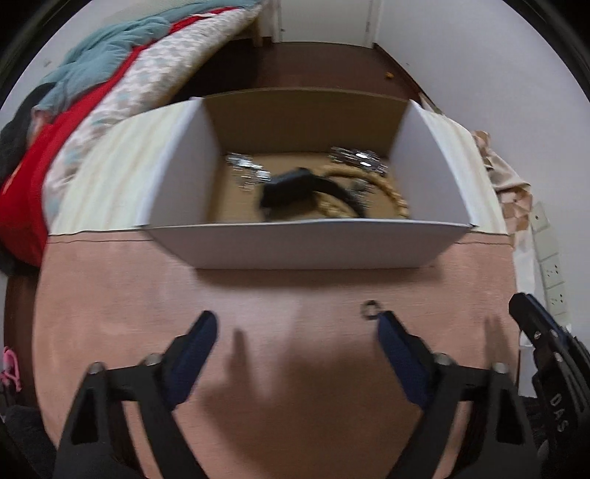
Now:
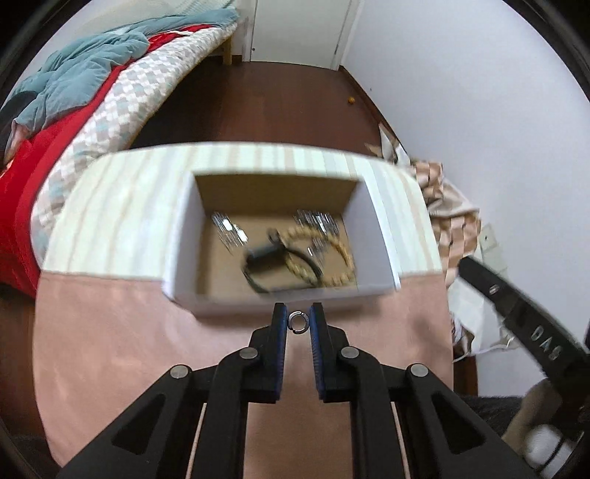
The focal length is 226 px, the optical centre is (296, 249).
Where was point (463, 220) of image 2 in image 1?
[513, 195]
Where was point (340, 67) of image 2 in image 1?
[374, 45]
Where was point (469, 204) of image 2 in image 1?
[520, 179]
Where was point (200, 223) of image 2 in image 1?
[210, 160]
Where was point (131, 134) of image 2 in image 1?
[153, 102]
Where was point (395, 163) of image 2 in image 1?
hidden
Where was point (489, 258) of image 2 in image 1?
[540, 240]
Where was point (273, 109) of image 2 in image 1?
[308, 85]
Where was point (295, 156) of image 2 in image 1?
hidden
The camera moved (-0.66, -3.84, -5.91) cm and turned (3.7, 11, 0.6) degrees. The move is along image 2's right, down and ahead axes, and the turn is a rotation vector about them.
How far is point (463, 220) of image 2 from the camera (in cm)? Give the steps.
In image 1: (513, 195)
Lens distortion: too large to triangulate
Estimated depth ≈ 59.6 cm
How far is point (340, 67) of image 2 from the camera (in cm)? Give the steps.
In image 1: (374, 45)
Lens distortion: too large to triangulate
Estimated depth ≈ 167.7 cm
